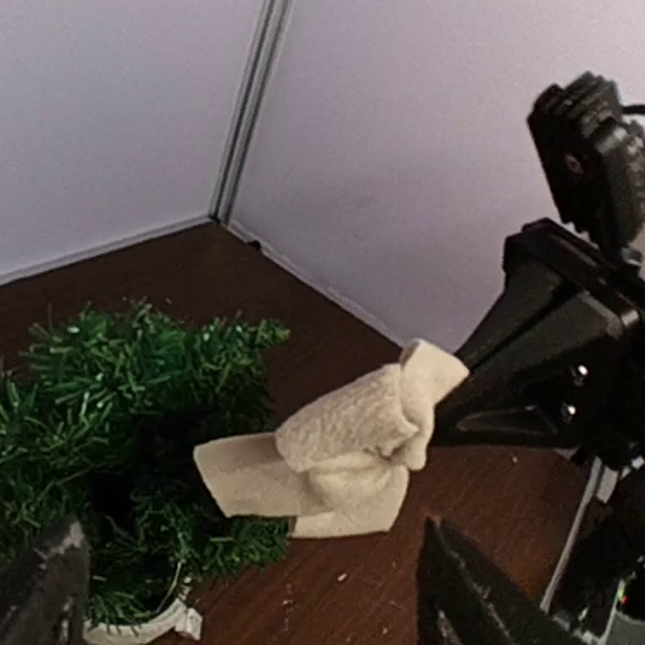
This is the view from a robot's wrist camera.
1. From the wrist camera view, how far is the ornament at pixel (x=78, y=421) from the fingertips, in millimetres?
176 mm.
